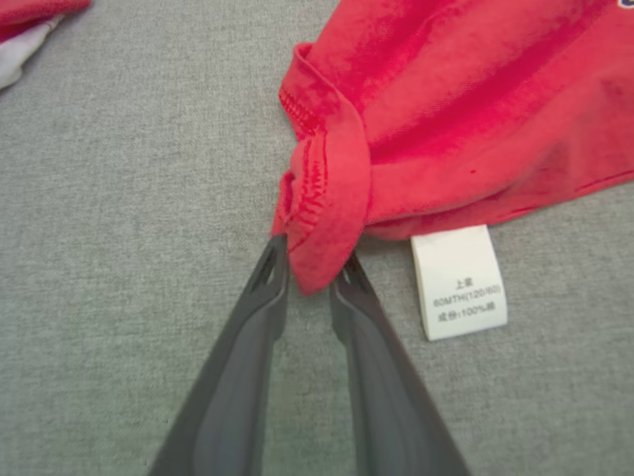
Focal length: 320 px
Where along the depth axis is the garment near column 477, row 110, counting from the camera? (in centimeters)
11 cm.

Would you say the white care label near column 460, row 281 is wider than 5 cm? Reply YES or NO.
NO.

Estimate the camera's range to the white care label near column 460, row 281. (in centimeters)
10 cm.

